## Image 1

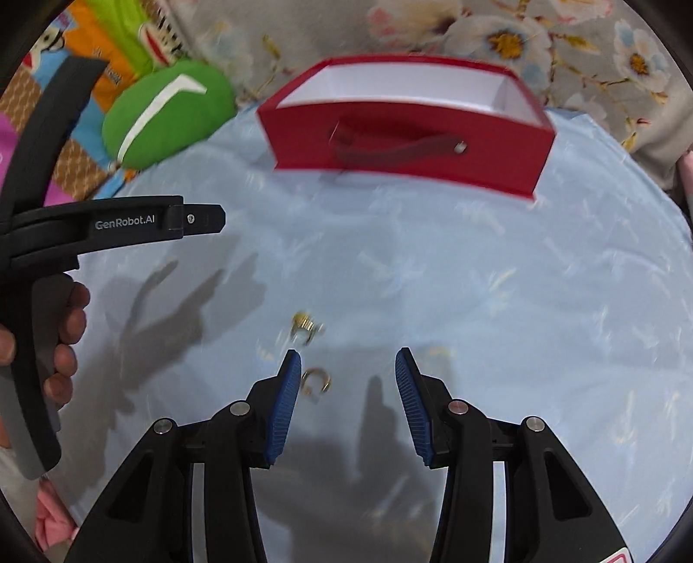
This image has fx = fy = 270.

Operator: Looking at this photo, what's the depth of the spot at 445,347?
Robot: 15.9 centimeters
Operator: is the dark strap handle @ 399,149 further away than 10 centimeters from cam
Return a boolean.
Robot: True
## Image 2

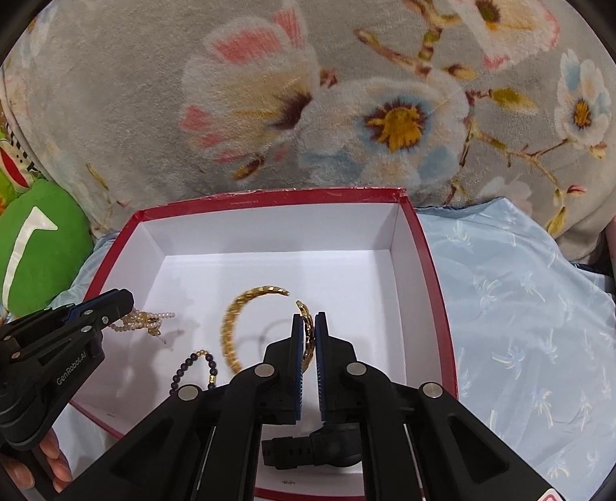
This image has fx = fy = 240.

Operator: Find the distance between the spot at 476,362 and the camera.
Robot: 19.7 centimeters
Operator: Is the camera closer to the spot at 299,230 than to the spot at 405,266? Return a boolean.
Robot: False
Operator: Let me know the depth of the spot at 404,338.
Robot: 21.2 centimeters
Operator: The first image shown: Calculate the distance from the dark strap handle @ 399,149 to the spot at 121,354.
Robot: 32.2 centimeters
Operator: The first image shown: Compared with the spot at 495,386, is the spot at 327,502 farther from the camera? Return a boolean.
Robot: False
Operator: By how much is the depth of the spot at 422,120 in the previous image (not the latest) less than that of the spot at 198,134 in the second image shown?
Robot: 5.1 centimeters
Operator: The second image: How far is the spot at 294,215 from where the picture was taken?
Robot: 25.6 centimeters
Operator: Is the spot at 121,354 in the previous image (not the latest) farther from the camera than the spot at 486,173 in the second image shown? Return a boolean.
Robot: False
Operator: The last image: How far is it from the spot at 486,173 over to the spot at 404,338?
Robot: 26.1 centimeters
